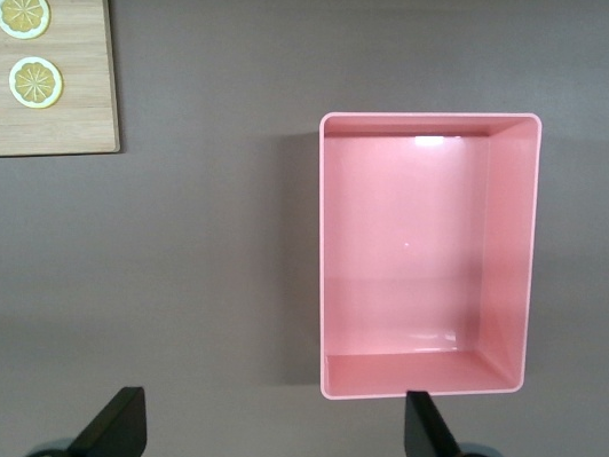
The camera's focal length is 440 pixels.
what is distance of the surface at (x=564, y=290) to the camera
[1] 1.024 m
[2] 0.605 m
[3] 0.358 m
2
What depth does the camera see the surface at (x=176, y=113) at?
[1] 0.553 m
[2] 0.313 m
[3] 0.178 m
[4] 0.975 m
1
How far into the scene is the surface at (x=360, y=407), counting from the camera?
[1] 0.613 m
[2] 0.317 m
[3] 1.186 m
1
